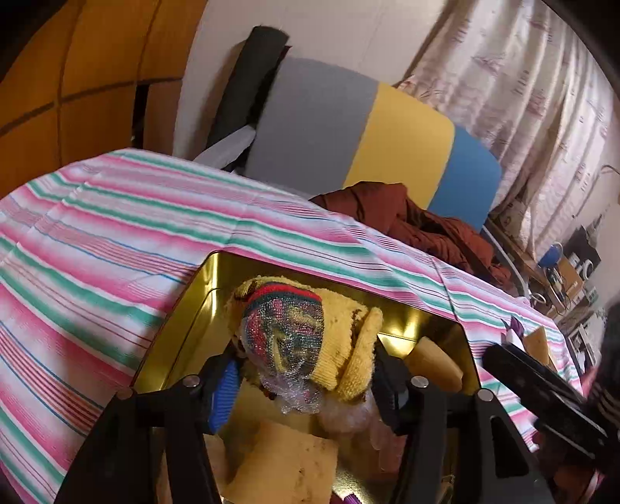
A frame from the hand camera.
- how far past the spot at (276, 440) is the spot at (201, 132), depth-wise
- 88.0 cm.
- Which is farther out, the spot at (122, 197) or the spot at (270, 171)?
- The spot at (270, 171).
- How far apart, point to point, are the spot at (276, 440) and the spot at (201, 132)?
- 130.7 cm.
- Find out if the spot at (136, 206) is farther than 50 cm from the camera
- Nope.
